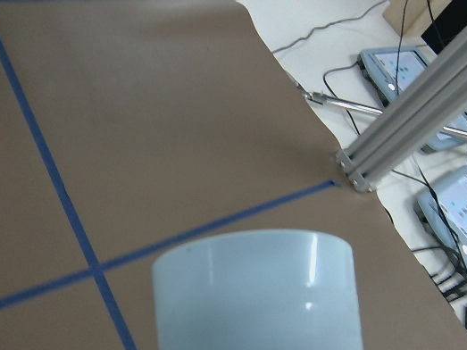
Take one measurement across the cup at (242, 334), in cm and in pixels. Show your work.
Actual size ≈ 8.6 cm
Endpoints: (157, 342), (360, 325)
Size in the image = √((360 − 157)² + (342 − 325)²) = 204 px
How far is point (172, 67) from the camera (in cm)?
58.7
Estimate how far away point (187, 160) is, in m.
0.52
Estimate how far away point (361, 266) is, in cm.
53.1
